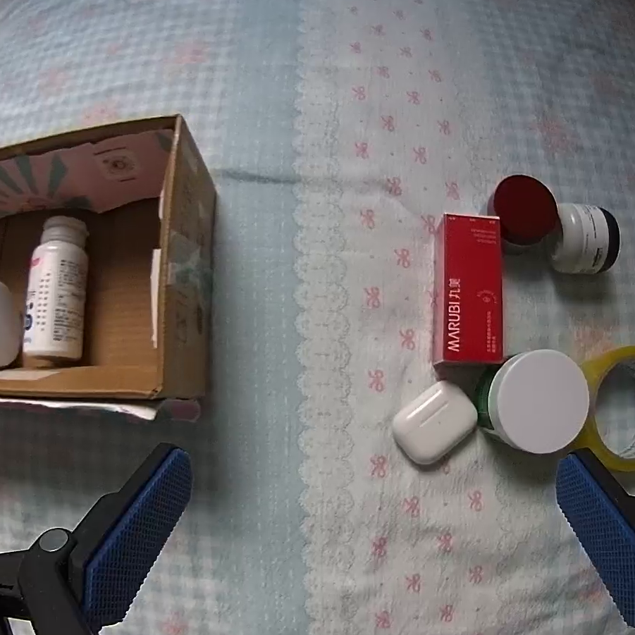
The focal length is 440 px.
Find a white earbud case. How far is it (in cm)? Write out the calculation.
Position in the image: (436, 424)
Edges: (401, 450), (466, 396)
Apparent size = sqrt((466 - 401)**2 + (450 - 396)**2) = 85 px
Actual size ~ 6.1 cm
Depth = focal length * actual size / apparent size = 440 * 6.1 / 85 = 31.6 cm
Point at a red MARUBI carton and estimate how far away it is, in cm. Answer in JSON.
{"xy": [469, 289], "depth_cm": 29.7}
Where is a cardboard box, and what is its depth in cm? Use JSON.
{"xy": [185, 262], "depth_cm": 25.0}
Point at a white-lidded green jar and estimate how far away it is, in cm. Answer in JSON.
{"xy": [538, 399], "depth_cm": 27.2}
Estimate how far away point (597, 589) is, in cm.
28.7
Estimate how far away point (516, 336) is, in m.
0.332
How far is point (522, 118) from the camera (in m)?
0.376
